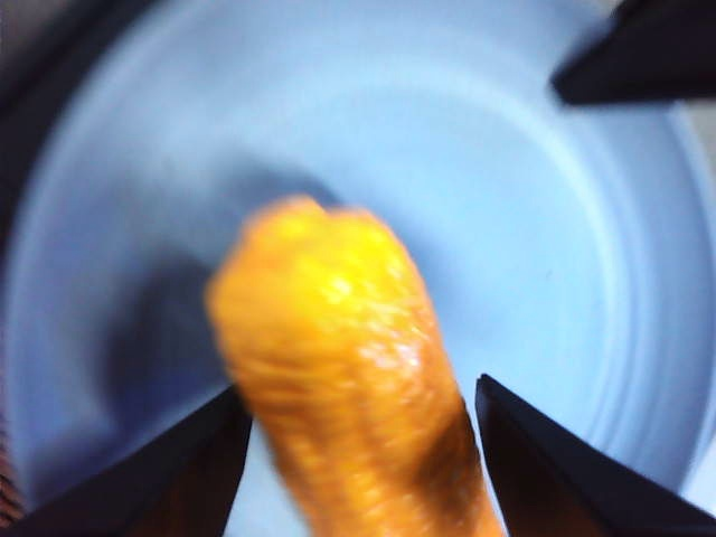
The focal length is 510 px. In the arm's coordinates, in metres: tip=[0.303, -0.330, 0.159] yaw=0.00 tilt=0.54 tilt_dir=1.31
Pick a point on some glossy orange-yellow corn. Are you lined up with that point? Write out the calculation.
Glossy orange-yellow corn: pixel (335, 358)
Spot straight below the gripper: (370, 391)
Gap right in the image ≈ -0.010 m
Gap up in the image ≈ 0.008 m
Image right, in the arm's axes = (cos(yaw), sin(yaw)) = (cos(0.00), sin(0.00)) = (1.000, 0.000)
Image up, in the arm's axes = (-sin(yaw), cos(yaw)) = (0.000, 1.000)
Move = gap right × image right + gap up × image up = -0.010 × (1.000, 0.000) + 0.008 × (0.000, 1.000) = (-0.010, 0.008) m
Target = tip + move = (0.303, -0.330) + (-0.010, 0.008) = (0.293, -0.322) m
Length of the move = √((-0.010)² + 0.008²) = 0.013 m
Lined up (within 0.02 m)? 0.013 < 0.02, so yes
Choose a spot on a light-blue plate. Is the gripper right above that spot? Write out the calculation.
Light-blue plate: pixel (559, 246)
Spot straight below the gripper: (370, 391)
Gap right in the image ≈ 0.084 m
Gap up in the image ≈ 0.049 m
Image right, in the arm's axes = (cos(yaw), sin(yaw)) = (cos(0.00), sin(0.00)) = (1.000, 0.000)
Image up, in the arm's axes = (-sin(yaw), cos(yaw)) = (0.000, 1.000)
Move = gap right × image right + gap up × image up = 0.084 × (1.000, 0.000) + 0.049 × (0.000, 1.000) = (0.084, 0.049) m
Target = tip + move = (0.303, -0.330) + (0.084, 0.049) = (0.387, -0.281) m
Length of the move = √(0.084² + 0.049²) = 0.097 m
Lined up (within 0.02 m)? 0.097 ≥ 0.02, so no
